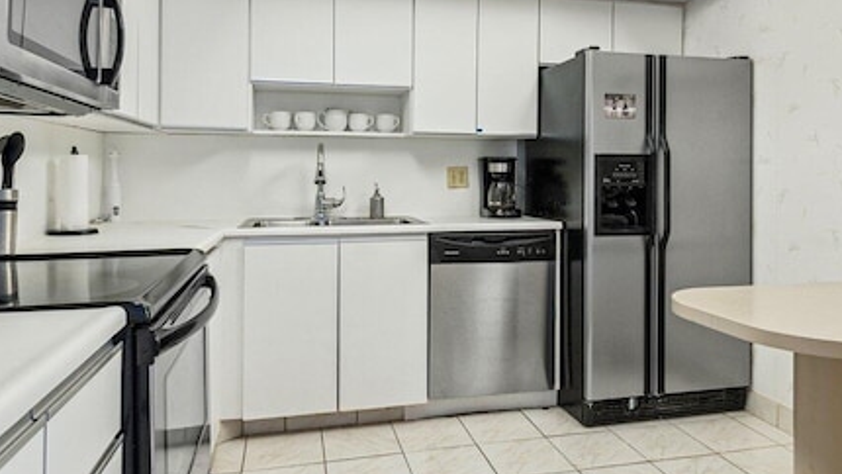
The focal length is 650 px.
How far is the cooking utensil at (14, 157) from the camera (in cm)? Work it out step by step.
Opposite edges: (20, 131), (4, 188)
True size: about 17.6 cm
Size in the image = sqrt((20 - 4)^2 + (188 - 131)^2) = 59 px
Distance = focal length * true size / size in the image = 650 * 17.6 / 59 = 193.9 cm
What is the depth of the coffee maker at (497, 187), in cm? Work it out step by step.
Opposite edges: (498, 156), (501, 217)
True size: about 34.1 cm
Size in the image = sqrt((501 - 498)^2 + (217 - 156)^2) = 61 px
Distance = focal length * true size / size in the image = 650 * 34.1 / 61 = 363.4 cm
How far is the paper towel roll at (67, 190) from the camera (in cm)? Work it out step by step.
Opposite edges: (71, 146), (71, 234)
True size: about 33.1 cm
Size in the image = 234 - 146 = 88 px
Distance = focal length * true size / size in the image = 650 * 33.1 / 88 = 244.5 cm
